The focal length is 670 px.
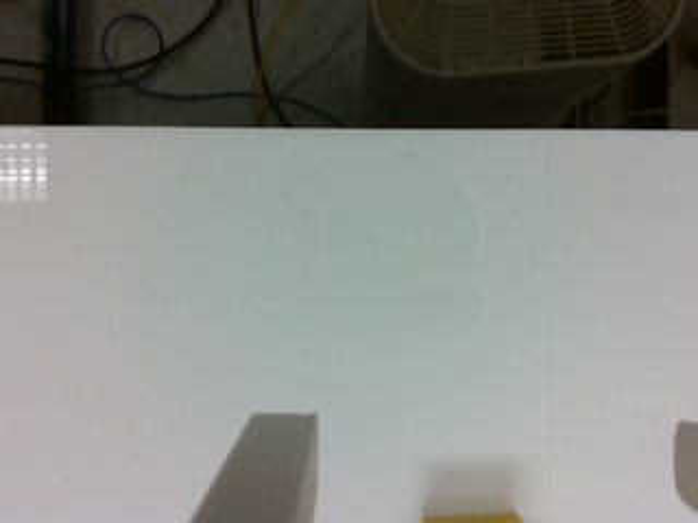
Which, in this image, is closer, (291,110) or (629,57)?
(629,57)

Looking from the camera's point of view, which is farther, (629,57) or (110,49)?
(110,49)

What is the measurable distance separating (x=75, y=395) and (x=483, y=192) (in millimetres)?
239

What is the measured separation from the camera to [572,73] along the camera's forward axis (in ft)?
2.962

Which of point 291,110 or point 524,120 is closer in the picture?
point 524,120

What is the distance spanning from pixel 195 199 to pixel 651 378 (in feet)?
0.841

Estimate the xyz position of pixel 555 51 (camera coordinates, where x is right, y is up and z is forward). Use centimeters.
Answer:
(26.7, 27.3, 87.9)

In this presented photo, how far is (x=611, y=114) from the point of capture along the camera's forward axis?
136.4 cm

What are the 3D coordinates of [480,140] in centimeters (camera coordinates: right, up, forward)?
(6.9, 6.3, 35.3)

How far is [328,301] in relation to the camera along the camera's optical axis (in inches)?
13.87

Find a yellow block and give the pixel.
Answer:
(472, 517)

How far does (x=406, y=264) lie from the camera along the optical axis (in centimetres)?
35.3

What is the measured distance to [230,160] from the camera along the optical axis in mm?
353

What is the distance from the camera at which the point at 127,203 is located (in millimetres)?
352

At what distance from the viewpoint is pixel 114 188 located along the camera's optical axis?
1.156 ft

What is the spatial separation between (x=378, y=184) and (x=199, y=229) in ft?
0.319

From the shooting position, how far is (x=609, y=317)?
35.2cm

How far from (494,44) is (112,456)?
0.723 meters
